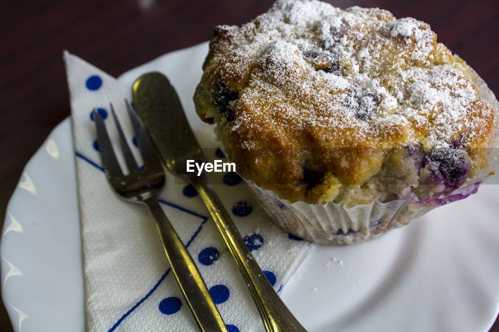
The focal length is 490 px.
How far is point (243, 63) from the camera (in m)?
0.159
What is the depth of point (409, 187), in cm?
14.1
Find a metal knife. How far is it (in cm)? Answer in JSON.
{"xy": [176, 158], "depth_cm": 19.3}
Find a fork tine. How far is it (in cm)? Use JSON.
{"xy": [106, 148], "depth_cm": 19.5}
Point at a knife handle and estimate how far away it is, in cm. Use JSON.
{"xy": [247, 264], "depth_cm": 16.2}
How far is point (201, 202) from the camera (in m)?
0.183
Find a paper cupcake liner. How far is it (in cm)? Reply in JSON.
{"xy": [349, 218], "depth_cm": 15.4}
